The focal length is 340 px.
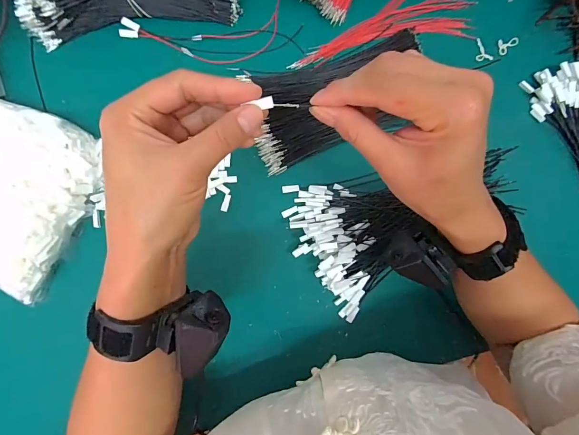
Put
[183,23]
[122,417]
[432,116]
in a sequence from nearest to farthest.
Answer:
[432,116] → [122,417] → [183,23]

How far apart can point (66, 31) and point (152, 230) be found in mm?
338

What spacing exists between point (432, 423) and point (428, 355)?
125mm

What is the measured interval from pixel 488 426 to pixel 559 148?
369 mm

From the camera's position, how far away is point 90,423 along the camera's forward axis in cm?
25.7

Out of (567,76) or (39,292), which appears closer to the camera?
(39,292)

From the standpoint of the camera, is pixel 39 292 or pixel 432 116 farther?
pixel 39 292

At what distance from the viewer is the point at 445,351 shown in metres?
0.35

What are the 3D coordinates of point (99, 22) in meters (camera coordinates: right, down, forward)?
(-0.213, -0.220, 0.394)

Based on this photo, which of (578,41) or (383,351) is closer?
(383,351)

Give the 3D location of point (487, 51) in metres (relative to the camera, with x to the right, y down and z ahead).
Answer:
(0.255, -0.213, 0.427)

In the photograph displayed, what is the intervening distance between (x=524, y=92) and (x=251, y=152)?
0.35 metres

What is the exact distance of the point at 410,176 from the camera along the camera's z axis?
0.643 ft

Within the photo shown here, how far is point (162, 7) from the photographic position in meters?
0.39

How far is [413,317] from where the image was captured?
0.36 meters

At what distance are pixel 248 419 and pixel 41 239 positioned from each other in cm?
25.5

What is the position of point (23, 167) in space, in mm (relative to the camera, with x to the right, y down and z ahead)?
(-258, -49, 342)

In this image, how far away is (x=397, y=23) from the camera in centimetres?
42.5

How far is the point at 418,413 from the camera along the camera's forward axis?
251mm

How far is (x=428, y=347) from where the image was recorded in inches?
14.06

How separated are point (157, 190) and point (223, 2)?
30.1 cm

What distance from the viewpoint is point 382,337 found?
37.2 centimetres

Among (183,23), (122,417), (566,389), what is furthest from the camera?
(183,23)
